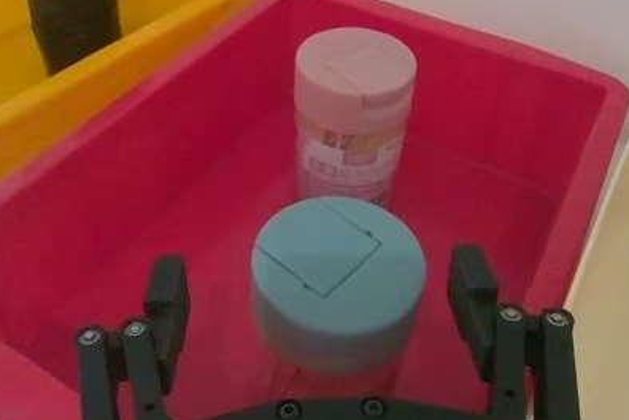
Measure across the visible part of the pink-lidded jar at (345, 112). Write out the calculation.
Real size ≈ 4.5 cm
Opposite edges: (296, 109), (409, 117)
Size in pixels = √((409 − 296)² + (117 − 109)²) = 113 px
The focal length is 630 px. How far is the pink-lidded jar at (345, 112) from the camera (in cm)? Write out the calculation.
Depth = focal length × real size ÷ size in pixels = 630 × 4.5 ÷ 113 = 25.1 cm
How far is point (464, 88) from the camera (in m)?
0.30
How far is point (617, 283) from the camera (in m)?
0.27
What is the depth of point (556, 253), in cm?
19.2
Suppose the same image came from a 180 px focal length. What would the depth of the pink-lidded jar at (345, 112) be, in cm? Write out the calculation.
Depth = focal length × real size ÷ size in pixels = 180 × 4.5 ÷ 113 = 7.2 cm
